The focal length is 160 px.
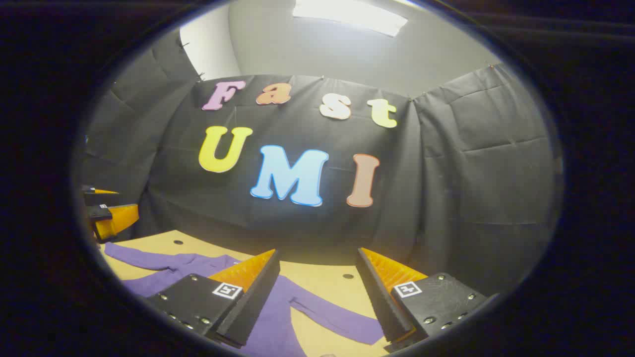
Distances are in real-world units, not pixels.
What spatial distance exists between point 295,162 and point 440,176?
2.512ft

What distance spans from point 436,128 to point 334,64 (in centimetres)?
94.1

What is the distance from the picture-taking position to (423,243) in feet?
2.06

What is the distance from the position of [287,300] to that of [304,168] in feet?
2.06

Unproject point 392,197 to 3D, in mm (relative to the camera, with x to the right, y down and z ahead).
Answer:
(395, 89, 784)

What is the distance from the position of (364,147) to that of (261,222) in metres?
0.69

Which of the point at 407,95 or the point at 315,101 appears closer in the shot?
the point at 315,101

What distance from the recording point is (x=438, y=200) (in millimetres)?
633

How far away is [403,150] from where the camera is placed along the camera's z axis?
828 mm

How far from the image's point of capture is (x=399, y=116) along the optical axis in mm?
905

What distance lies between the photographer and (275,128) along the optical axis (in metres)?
0.80

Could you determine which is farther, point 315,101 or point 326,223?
point 315,101

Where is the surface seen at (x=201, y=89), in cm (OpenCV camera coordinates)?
(-86.9, -78.5, 74.1)

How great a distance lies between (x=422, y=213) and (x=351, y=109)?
2.608 ft

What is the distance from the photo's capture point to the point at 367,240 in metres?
0.76

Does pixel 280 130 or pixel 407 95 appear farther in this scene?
pixel 407 95

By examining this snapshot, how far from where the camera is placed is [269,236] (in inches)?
27.75

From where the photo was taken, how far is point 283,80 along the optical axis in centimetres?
85.8

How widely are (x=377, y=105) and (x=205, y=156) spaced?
43.72 inches

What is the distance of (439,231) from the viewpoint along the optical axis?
0.57m

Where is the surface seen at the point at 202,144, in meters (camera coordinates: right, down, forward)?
(-0.666, -0.253, 0.712)
